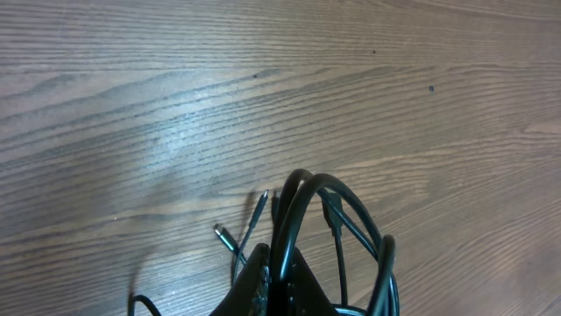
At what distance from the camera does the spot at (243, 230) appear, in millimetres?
294
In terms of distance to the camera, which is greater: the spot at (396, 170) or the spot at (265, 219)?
spot at (396, 170)
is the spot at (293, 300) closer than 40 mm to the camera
No
